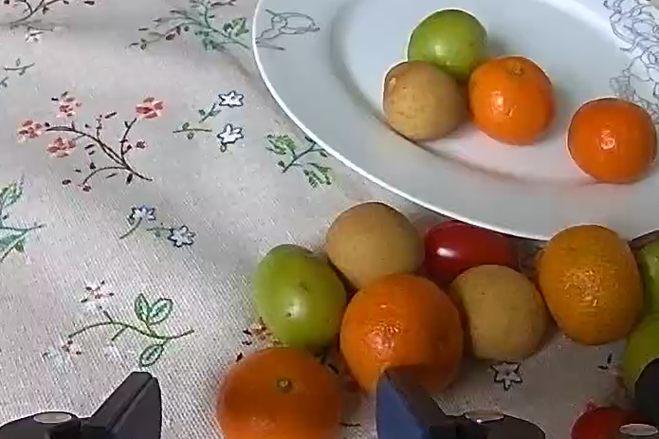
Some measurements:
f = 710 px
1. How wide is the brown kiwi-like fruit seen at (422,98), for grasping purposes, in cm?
roughly 2.9 cm
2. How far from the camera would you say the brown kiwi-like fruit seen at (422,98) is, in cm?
roughly 22.8 cm
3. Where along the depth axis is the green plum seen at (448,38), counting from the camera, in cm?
roughly 24.5 cm
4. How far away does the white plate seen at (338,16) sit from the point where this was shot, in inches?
roughly 11.3 in
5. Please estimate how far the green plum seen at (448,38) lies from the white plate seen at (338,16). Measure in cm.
roughly 5.9 cm
